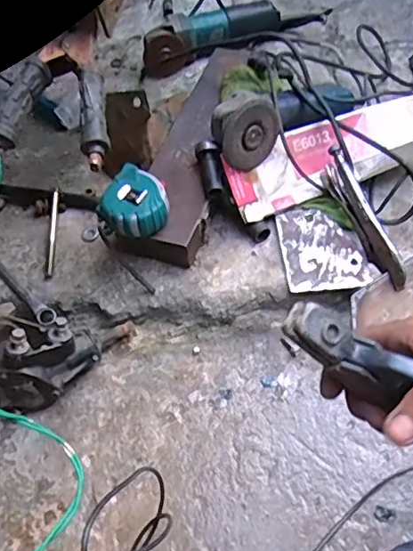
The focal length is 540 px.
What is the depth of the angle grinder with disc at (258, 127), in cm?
79.5
